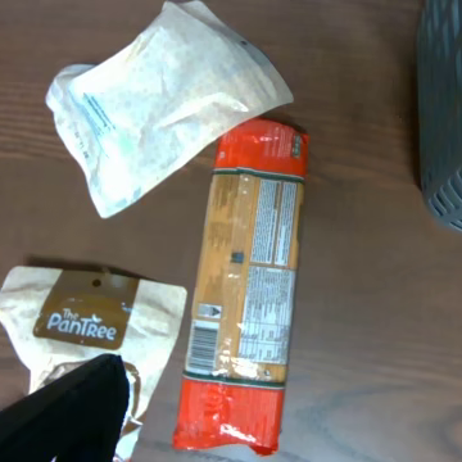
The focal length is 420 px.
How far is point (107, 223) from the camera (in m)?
0.397
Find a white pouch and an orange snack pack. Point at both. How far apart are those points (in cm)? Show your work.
White pouch: pixel (143, 108), depth ≈ 37.6 cm
Orange snack pack: pixel (231, 402), depth ≈ 34.2 cm
Difference in the image plane ≈ 26.6 cm
Depth difference = 37.6 − 34.2 = 3.4 cm
Straight-line distance = √(difference in the image plane² + depth difference²) = √(26.6² + 3.4²) = 26.8 cm
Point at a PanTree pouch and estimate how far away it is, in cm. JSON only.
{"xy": [75, 315], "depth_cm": 34.8}
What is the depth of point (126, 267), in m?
0.390
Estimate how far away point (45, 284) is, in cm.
35.9
